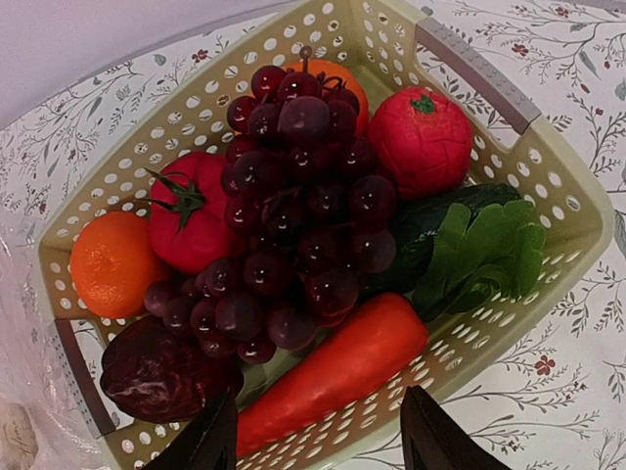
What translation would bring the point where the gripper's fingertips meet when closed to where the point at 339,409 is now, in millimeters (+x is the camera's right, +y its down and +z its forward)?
(12, 44, 72)

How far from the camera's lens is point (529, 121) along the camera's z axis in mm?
124

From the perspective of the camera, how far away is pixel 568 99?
0.657ft

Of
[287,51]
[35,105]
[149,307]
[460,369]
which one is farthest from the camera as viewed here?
[35,105]

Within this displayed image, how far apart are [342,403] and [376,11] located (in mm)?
226

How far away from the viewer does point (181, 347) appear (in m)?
0.157

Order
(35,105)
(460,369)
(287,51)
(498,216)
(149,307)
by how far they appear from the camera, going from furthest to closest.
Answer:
(35,105)
(287,51)
(149,307)
(498,216)
(460,369)

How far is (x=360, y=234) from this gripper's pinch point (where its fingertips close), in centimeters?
6.7

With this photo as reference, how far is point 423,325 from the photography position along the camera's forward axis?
15.9cm

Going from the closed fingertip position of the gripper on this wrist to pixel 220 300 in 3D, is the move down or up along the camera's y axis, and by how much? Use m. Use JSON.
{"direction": "up", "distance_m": 0.024}

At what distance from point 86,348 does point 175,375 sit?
0.266 ft

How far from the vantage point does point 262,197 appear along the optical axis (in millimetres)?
140

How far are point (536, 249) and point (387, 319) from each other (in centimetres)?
7.8

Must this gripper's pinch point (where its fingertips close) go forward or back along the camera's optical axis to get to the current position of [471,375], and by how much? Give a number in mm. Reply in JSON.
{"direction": "forward", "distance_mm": 18}

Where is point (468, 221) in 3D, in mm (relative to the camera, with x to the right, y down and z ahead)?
(72, -5, 145)

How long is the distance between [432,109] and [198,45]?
0.870ft

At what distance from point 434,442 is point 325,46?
0.224m

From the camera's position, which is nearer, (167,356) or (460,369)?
(460,369)

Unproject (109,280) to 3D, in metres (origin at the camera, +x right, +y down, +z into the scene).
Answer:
(-0.125, 0.029, 0.176)

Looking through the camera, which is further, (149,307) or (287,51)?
(287,51)

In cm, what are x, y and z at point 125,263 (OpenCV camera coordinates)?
(-11.4, 1.8, 17.9)

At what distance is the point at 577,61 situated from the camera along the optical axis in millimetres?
204

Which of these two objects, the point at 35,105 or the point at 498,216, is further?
the point at 35,105

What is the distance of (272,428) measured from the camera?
168mm

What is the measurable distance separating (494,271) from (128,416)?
230mm

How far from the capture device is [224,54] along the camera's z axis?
6.78 inches

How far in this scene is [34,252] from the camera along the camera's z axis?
0.587 ft
